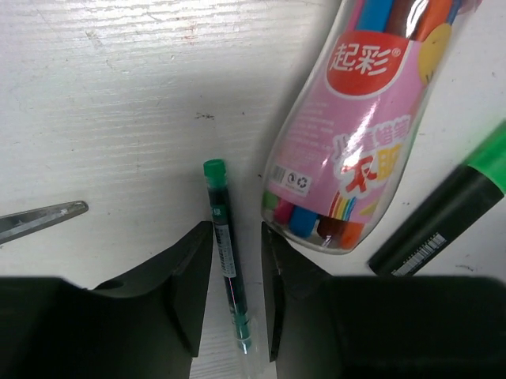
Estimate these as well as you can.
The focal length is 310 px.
Prompt: My fingers vs the scissors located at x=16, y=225: how far apart, left to right?
A. 95 millimeters to the right B. 95 millimeters to the left
Response: B.

